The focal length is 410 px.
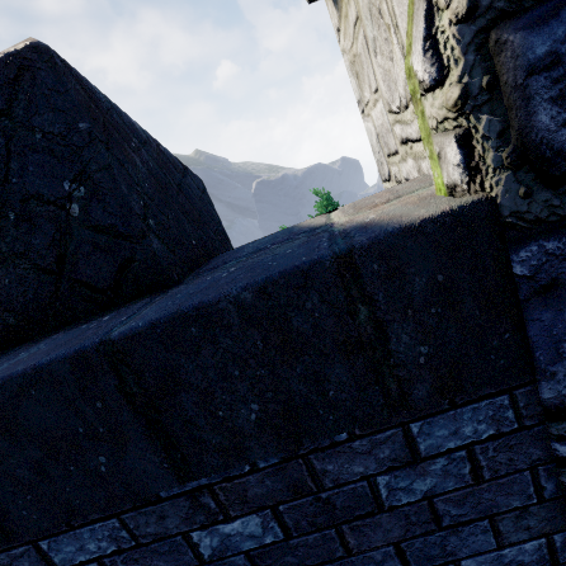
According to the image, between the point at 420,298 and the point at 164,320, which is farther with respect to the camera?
the point at 164,320

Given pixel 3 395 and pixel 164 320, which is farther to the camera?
pixel 3 395

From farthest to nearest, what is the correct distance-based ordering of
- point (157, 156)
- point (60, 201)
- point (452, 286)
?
point (157, 156)
point (60, 201)
point (452, 286)

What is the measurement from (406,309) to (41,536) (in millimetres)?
1433

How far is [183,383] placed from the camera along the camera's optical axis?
1.19 meters

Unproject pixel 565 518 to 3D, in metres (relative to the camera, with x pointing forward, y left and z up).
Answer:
(1.19, -0.94, -0.79)

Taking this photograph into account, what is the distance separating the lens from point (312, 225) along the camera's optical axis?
2007 millimetres

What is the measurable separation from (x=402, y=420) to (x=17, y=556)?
4.63ft

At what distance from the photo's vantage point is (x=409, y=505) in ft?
4.04

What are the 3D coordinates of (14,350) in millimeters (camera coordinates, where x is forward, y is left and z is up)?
(1762, 1076, -288)

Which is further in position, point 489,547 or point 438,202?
point 489,547

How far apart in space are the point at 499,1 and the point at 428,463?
120 cm

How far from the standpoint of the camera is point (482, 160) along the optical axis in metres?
0.97

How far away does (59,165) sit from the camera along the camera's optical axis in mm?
1724

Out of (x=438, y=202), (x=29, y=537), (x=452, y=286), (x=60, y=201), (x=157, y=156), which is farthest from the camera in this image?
(x=157, y=156)

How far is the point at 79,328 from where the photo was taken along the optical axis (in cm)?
164

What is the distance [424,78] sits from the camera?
40.8 inches

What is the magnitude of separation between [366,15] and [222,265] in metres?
1.67

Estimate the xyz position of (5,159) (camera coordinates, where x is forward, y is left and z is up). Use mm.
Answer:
(1740, 1045, 459)

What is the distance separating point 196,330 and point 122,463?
1.73 ft

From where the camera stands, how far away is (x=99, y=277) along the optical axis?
1.82 meters

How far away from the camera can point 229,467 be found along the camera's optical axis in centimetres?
125

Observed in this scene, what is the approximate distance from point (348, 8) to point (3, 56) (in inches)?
81.3
